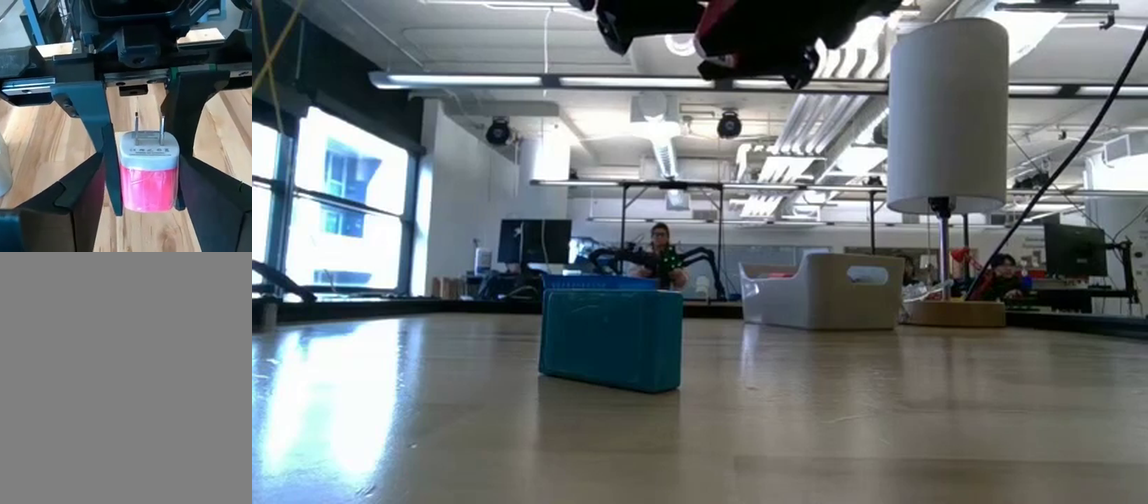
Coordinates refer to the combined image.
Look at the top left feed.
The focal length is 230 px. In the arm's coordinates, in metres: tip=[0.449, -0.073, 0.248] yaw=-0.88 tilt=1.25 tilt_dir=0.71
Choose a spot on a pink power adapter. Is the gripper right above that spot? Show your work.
Pink power adapter: at (148, 178)
Where the gripper would land: (142, 167)
Error right in the image ≈ 0.002 m
Error up in the image ≈ -0.003 m
Image right, in the arm's axes = (cos(yaw), sin(yaw)) = (cos(-0.88), sin(-0.88)) = (0.637, -0.771)
Image up, in the arm's axes = (-sin(yaw), cos(yaw)) = (0.771, 0.637)
Move = error right × image right + error up × image up = 0.002 × (0.637, -0.771) + (-0.003) × (0.771, 0.637) = (-0.001, -0.003) m
New position = tip + move = (0.449, -0.073) + (-0.001, -0.003) = (0.448, -0.076) m
Length of the move = √((-0.001)² + (-0.003)²) = 0.003 m
Lined up (within 0.02 m)? 0.003 < 0.02, so yes
